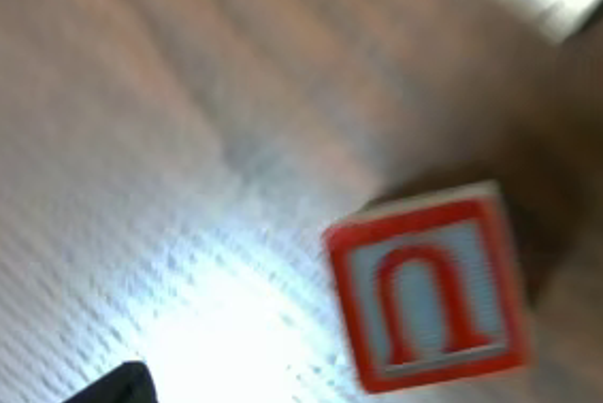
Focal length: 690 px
Q: Test: the U-lettered red block width greater than 7.3 cm?
1) Yes 2) No
A: 2
